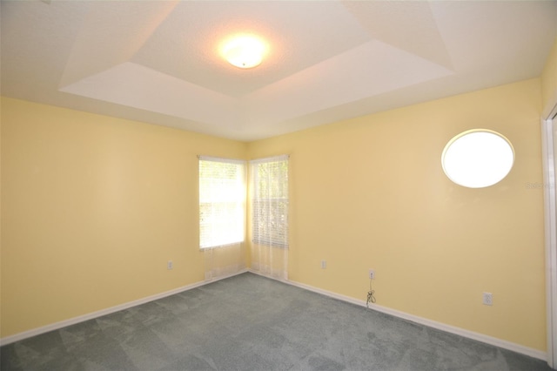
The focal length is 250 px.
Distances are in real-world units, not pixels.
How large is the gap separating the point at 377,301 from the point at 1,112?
4.44 metres

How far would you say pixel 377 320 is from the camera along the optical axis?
2.75 meters

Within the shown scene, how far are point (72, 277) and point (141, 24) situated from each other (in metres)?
2.72

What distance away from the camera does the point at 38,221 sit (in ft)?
8.50

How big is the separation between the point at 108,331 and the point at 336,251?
276 centimetres

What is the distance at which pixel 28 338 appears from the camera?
2.46 metres

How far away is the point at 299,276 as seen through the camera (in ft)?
12.6

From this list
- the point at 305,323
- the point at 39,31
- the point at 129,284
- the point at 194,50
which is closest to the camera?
the point at 39,31

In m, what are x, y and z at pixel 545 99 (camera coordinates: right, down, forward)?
(2.17, -0.70, 2.04)

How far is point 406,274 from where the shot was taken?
282 centimetres

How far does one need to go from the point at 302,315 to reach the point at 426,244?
62.5 inches

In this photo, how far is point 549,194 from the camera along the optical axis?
6.63ft

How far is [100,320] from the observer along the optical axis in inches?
110

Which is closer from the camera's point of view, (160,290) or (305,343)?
(305,343)

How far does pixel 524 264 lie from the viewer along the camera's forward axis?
2.19 m

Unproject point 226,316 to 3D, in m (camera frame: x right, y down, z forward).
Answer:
(-0.60, 1.51, 2.89)

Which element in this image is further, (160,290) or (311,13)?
(160,290)

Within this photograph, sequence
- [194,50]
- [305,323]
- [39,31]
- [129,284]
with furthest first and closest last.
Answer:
[129,284] > [305,323] > [194,50] > [39,31]

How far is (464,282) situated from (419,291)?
45 cm

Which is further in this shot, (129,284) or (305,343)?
(129,284)

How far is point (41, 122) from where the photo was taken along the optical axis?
2605 mm

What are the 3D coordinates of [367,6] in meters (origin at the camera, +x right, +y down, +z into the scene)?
(0.55, -1.10, 1.54)

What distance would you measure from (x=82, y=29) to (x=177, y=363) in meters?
2.56
